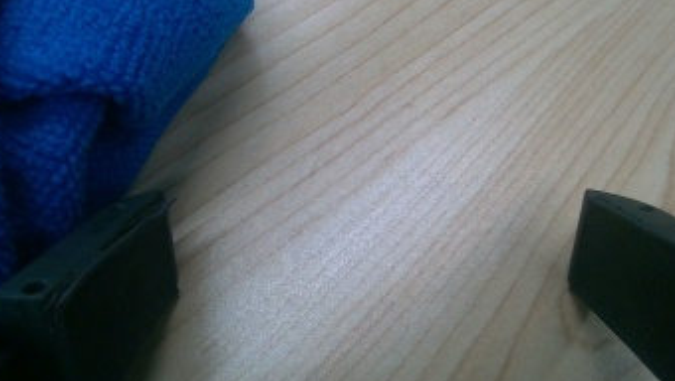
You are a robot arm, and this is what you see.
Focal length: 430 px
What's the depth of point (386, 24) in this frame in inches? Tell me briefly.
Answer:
Maybe 5.3 inches.
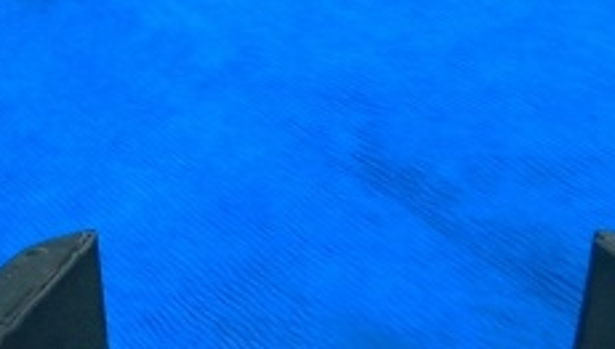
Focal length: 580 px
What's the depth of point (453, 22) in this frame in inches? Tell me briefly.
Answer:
Maybe 8.2 inches.
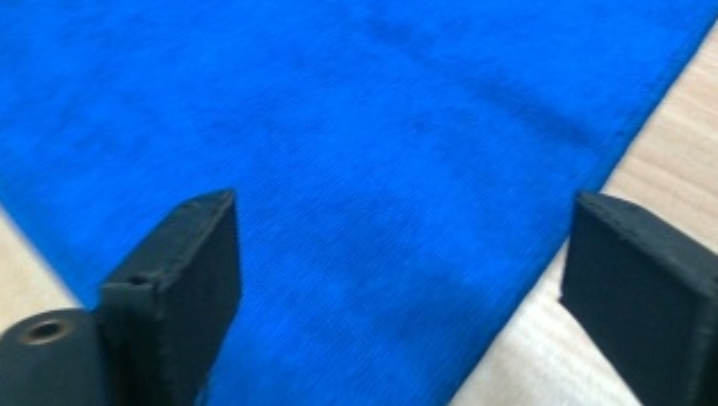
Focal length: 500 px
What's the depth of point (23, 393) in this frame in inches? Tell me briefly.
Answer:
Maybe 2.1 inches.
